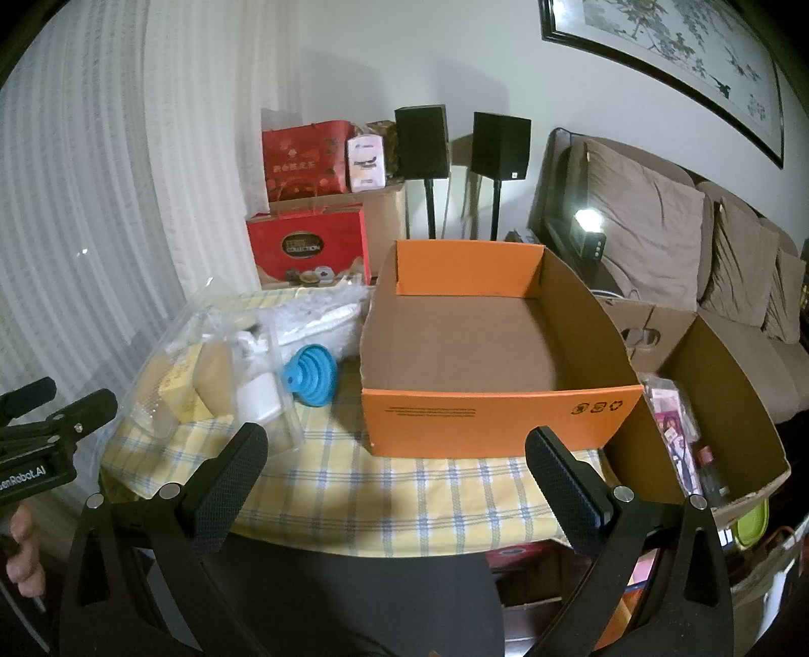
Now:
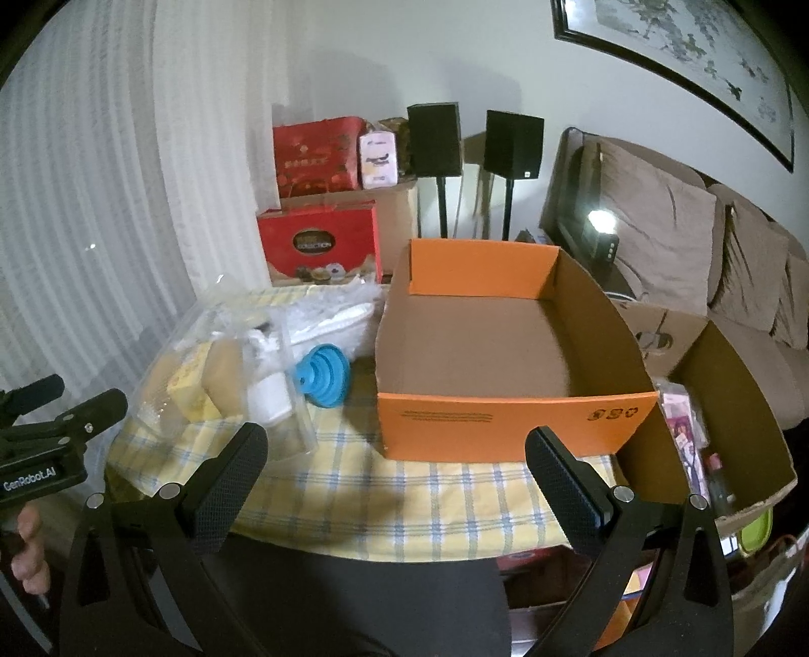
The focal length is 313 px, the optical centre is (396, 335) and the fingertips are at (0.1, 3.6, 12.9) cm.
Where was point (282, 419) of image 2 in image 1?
[272, 419]
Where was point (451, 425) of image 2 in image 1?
[434, 420]
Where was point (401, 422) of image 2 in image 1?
[386, 418]
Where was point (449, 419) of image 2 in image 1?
[433, 414]
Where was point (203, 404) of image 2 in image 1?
[194, 405]
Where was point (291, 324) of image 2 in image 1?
[279, 325]
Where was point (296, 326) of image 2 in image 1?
[284, 327]
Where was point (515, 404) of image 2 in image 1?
[499, 398]
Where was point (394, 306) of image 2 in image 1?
[380, 306]
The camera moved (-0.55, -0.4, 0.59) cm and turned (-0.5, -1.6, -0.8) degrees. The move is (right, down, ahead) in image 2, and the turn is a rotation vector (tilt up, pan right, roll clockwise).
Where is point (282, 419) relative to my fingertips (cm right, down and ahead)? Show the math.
Same point in image 1: (272, 419)
Lens distortion: small
With the camera's turn undone = (272, 419) rotated by (0.5, 1.6, 0.8) degrees = (281, 414)
Shift in y = 414 - 419 = -5 px, too small to triangulate
Depth by eye ≈ 30.2 cm
Right of the camera ≈ -11.8 cm
Down from the camera ≈ 8.8 cm
From the fingertips = (right, down, depth) - fingertips = (-11.8, 8.8, 30.2) - (0.1, 3.6, 12.9) = (-11.9, 5.2, 17.3) cm
Between the fingers? no
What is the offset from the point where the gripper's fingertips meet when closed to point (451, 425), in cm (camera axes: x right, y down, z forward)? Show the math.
Same point in image 1: (434, 420)
Lens distortion: small
With the camera's turn undone = (434, 420) rotated by (0.5, 1.6, 0.8) degrees = (442, 418)
Shift in x = 442 - 451 = -9 px, too small to triangulate
Depth by eye ≈ 22.0 cm
Right of the camera ≈ 4.0 cm
Down from the camera ≈ 6.6 cm
From the fingertips = (right, down, depth) - fingertips = (4.0, 6.6, 22.0) - (0.1, 3.6, 12.9) = (3.9, 3.0, 9.1) cm
Between the fingers? no
